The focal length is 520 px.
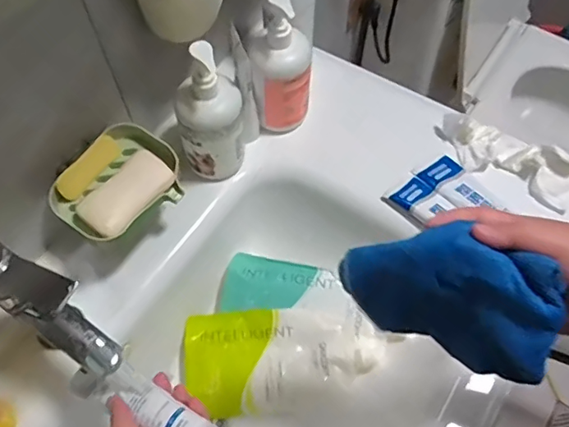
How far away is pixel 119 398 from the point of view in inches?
18.15

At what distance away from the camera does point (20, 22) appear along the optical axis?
462 millimetres

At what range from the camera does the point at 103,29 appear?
1.655 feet

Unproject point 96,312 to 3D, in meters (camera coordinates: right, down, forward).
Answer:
(-0.220, 0.116, 0.597)

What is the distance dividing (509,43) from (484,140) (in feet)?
2.510

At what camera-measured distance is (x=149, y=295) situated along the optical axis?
2.128ft

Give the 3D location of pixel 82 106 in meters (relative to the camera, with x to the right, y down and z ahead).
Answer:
(-0.210, -0.111, 0.531)

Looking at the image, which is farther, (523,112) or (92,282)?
(523,112)

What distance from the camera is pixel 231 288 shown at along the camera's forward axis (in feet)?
2.270

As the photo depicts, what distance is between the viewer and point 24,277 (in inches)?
15.21

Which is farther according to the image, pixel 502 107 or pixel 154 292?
pixel 502 107

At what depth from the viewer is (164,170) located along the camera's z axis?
0.543 meters

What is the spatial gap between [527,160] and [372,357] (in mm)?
310

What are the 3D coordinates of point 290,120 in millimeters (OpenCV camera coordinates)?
(7, -117, 650)

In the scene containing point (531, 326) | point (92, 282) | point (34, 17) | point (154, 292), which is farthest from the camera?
point (154, 292)

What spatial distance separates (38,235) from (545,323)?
48.9 centimetres

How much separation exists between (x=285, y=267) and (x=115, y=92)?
301 millimetres

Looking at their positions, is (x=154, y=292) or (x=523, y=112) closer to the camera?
(x=154, y=292)

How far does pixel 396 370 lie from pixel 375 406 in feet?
0.166

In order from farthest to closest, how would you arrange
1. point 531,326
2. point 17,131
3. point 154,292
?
point 154,292
point 17,131
point 531,326

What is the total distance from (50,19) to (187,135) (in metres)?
0.180

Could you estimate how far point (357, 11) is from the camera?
1034 millimetres

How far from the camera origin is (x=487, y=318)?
13.89 inches
